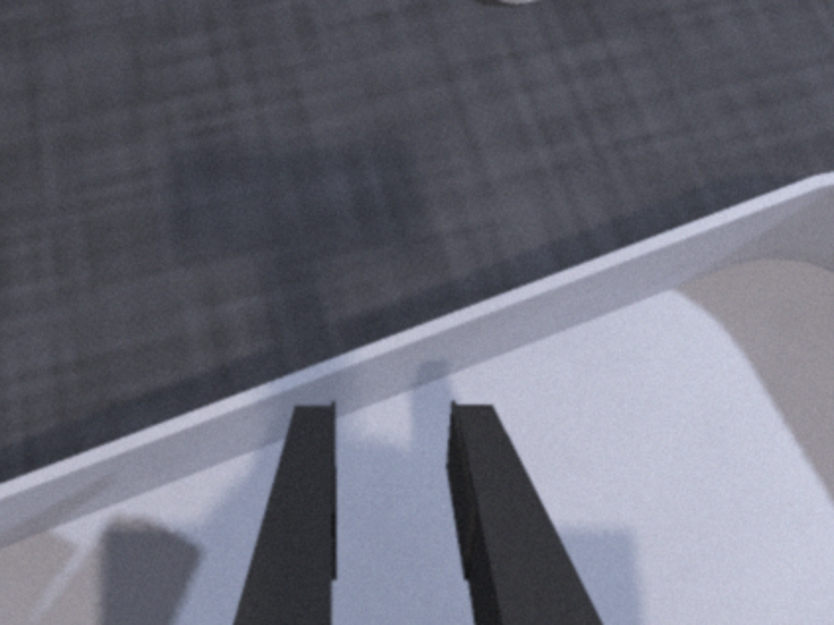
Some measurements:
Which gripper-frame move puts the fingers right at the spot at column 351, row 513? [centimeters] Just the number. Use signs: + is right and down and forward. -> [-0.5, 5.2, 2.8]
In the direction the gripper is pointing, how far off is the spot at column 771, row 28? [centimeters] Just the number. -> 13.3
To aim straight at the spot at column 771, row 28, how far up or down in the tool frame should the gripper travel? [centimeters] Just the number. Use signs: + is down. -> -2.6
